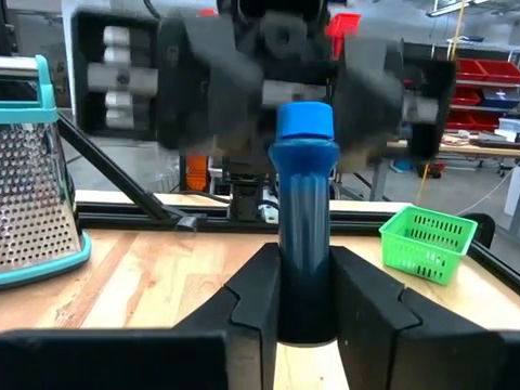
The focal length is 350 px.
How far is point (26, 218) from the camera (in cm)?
41.9
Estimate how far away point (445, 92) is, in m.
0.185
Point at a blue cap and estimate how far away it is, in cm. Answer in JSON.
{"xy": [303, 121], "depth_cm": 10.2}
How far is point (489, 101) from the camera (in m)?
3.923
